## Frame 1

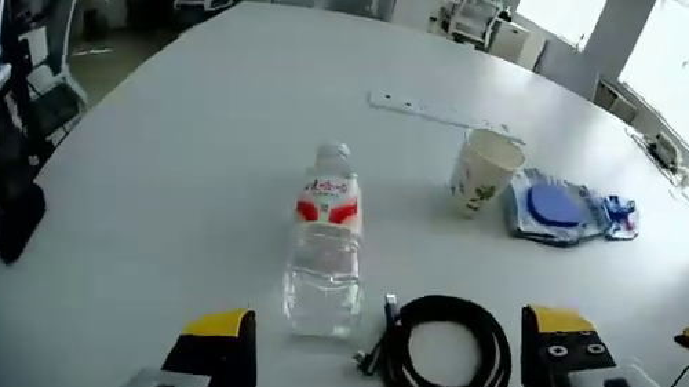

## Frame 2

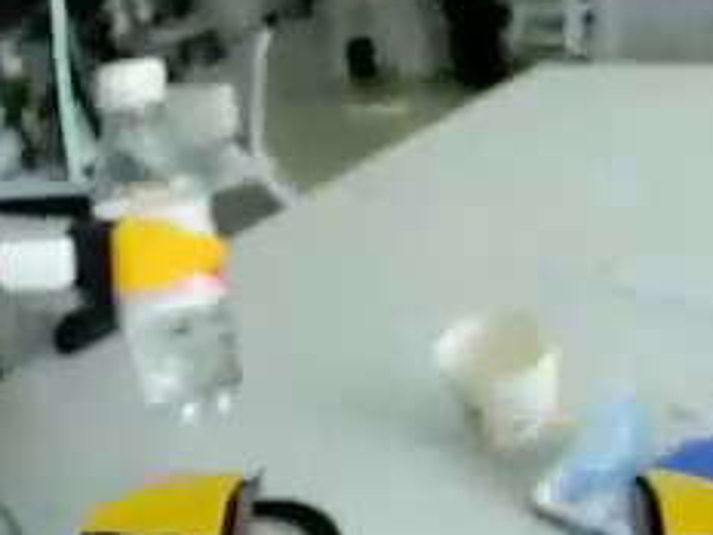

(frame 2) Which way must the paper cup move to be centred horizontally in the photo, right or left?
left

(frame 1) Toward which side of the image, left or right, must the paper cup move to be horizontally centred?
left

